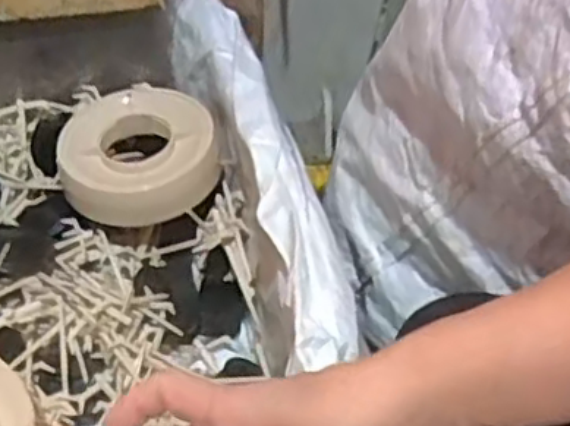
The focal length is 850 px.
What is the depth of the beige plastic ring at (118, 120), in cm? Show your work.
Edges: (55, 159), (220, 159)
Real size: about 16.2 cm
Size in the image = 220 - 55 = 165 px
Distance from the camera = focal length * real size / size in the image = 850 * 16.2 / 165 = 83.5 cm
